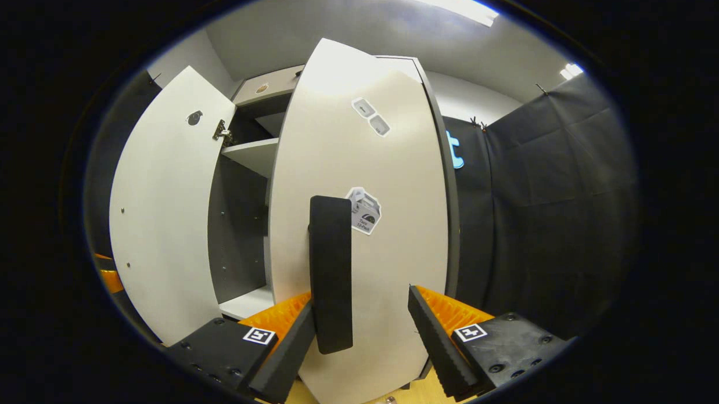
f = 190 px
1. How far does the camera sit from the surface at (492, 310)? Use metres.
The depth is 0.659 m.
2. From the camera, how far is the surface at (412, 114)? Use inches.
Its depth is about 11.3 in.
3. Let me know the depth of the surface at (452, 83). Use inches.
The depth is 44.4 in.
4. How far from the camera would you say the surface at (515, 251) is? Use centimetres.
Approximately 64.7 cm.
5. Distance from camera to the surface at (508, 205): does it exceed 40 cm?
yes
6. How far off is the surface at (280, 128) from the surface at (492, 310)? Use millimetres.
I'd say 1402 mm.
